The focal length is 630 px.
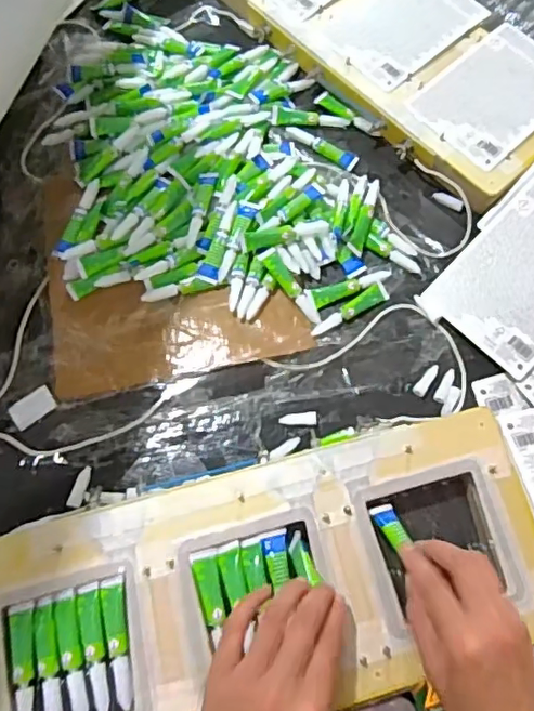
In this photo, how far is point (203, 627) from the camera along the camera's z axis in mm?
477

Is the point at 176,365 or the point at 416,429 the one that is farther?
the point at 176,365

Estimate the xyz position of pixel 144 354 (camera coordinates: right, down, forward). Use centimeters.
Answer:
(-10.8, -0.3, 57.6)

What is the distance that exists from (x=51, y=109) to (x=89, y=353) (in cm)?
29.0

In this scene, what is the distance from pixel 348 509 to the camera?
1.619ft

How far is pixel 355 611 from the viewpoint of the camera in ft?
1.553

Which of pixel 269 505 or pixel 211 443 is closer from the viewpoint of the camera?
pixel 269 505

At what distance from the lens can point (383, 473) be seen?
49.9cm

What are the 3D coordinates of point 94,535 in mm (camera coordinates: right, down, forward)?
(-126, 130, 499)

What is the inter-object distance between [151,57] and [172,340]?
1.070 feet

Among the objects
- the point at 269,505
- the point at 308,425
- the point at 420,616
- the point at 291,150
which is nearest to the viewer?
the point at 420,616

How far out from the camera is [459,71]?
60.2 centimetres

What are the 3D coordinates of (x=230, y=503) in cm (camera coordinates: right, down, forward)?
(-2.6, 11.0, 50.0)

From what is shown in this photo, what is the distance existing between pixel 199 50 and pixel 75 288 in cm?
30.7

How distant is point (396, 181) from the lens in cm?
62.3

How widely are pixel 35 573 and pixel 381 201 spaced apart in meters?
0.434

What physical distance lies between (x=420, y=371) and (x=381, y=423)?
0.067 meters

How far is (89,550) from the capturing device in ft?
1.632

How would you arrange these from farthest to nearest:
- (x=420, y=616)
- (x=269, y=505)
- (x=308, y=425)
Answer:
(x=308, y=425) > (x=269, y=505) > (x=420, y=616)

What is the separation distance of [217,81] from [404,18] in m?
0.217

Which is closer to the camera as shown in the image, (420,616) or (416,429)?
(420,616)

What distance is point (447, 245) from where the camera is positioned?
1.958 ft

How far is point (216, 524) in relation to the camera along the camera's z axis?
49.6 centimetres
